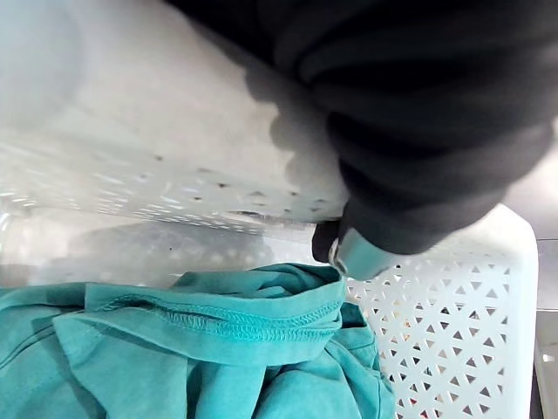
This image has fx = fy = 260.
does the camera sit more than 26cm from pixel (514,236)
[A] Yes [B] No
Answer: B
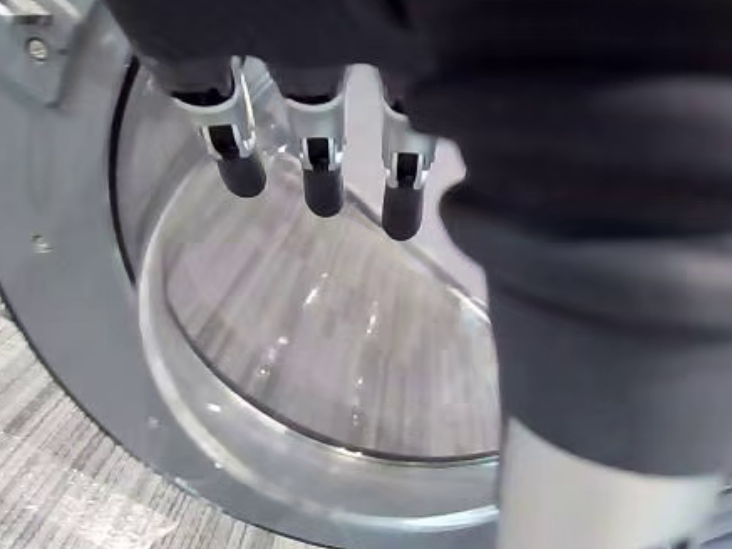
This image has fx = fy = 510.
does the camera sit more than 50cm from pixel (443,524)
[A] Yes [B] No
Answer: B
